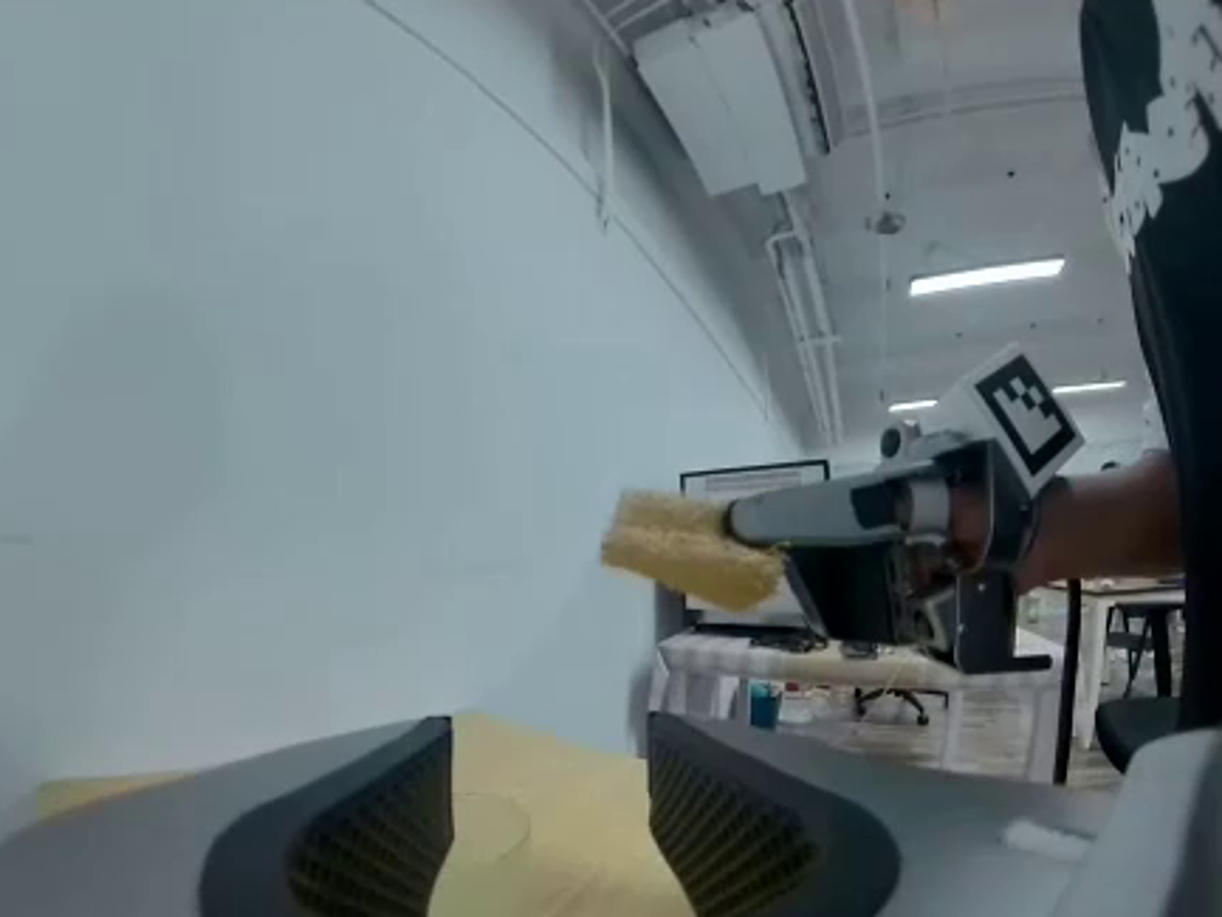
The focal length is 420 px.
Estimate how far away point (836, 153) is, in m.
1.959
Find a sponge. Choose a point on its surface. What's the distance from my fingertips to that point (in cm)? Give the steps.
Where the fingertips would meet: pixel (582, 706), depth ~ 11.0 cm
Sponge: pixel (675, 543), depth ~ 19.8 cm
Forward = object depth - fingertip depth = 19.8 - 11.0 = 8.8 cm
Right of the fingertips ~ 5.1 cm
Down from the fingertips ~ -3.8 cm
Straight-line distance = sqrt(forward**2 + right**2 + down**2) = sqrt(8.8**2 + 5.1**2 + (-3.8)**2) = 10.9 cm
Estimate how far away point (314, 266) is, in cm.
52.0
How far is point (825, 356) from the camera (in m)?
3.174
